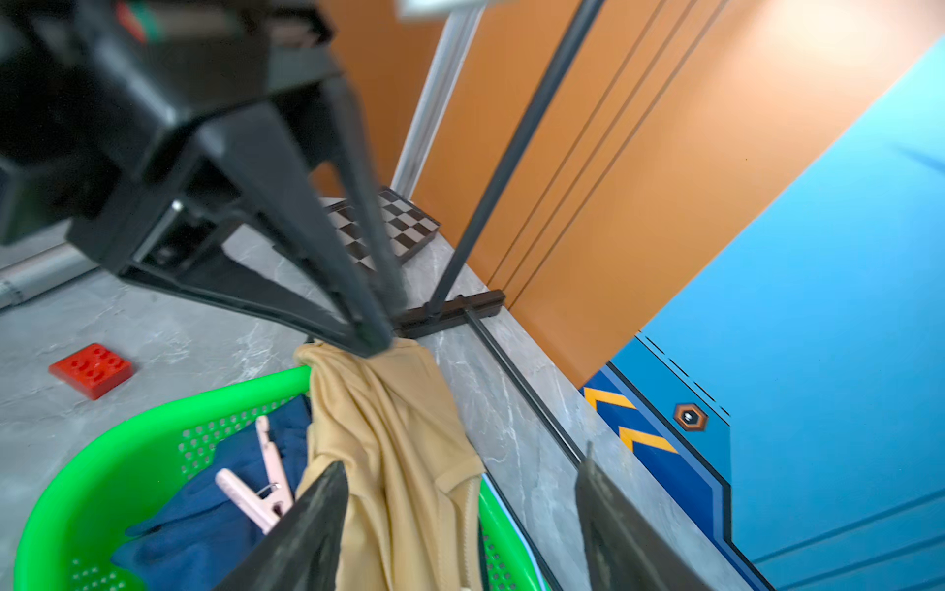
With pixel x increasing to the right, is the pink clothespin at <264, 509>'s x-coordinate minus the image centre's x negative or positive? negative
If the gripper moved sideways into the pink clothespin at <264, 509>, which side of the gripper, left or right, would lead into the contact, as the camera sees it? left
